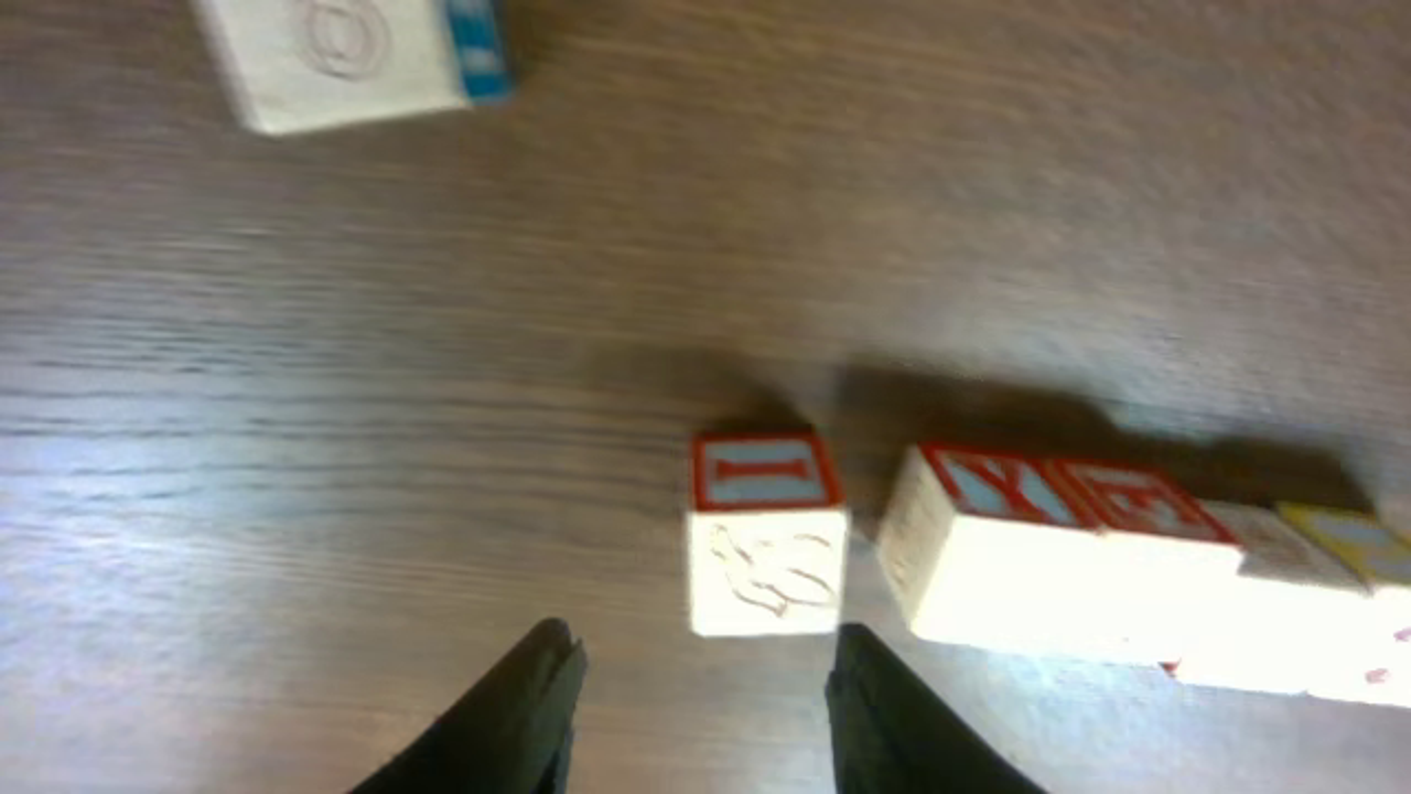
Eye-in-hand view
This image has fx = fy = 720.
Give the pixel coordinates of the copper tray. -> not in the image
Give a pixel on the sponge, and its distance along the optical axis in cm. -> no sponge in view
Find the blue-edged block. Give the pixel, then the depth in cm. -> (x=353, y=54), 10 centimetres
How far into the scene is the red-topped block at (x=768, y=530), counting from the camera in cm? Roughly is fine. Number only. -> 13
